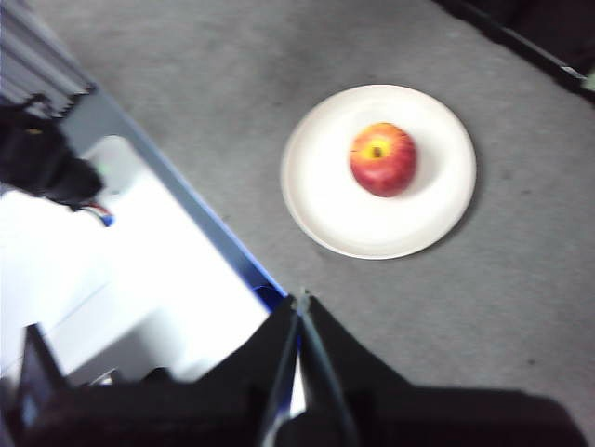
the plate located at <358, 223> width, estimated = 20 cm
